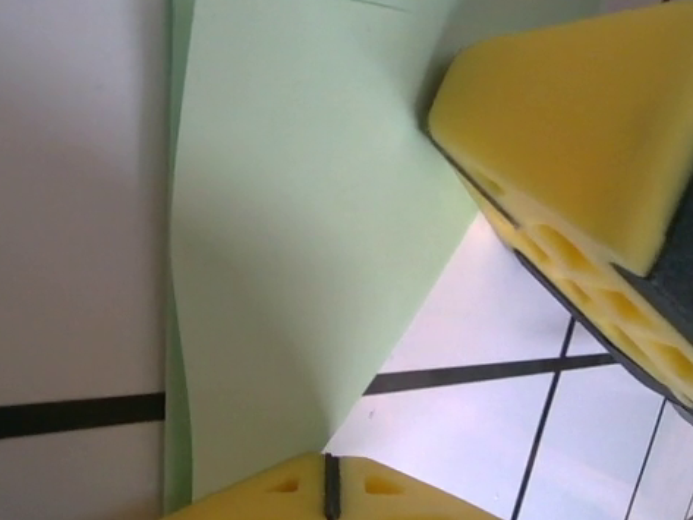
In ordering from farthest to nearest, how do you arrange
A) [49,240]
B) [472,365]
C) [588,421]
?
1. [588,421]
2. [472,365]
3. [49,240]

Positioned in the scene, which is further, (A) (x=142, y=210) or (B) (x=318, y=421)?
(B) (x=318, y=421)

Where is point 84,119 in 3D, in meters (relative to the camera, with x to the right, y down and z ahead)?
(-0.027, -0.015, 0.060)

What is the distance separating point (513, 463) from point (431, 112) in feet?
0.329

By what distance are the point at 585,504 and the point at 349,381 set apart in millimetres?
139

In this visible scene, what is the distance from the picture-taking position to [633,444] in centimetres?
21.2

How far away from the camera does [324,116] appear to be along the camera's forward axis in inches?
3.18

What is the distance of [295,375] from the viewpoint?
8.9 centimetres

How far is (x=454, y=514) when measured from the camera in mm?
71

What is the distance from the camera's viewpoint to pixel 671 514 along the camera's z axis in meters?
0.282

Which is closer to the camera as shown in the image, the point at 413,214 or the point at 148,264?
the point at 148,264

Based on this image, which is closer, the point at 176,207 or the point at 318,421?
the point at 176,207

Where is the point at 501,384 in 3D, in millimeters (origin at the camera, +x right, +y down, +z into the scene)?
(36, 29, 134)

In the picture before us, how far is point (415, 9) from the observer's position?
8.7 cm

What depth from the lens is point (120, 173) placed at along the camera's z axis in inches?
2.50

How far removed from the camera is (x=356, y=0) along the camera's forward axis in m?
0.080

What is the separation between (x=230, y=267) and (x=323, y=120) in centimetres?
2.4

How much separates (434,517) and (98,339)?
1.80 inches

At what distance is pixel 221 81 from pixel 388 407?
2.60 inches

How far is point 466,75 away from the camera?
0.087 meters

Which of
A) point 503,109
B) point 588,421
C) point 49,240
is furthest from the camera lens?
point 588,421

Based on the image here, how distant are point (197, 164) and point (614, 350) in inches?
3.36

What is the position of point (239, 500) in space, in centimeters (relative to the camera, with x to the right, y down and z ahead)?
(-1.4, 3.1, 7.4)
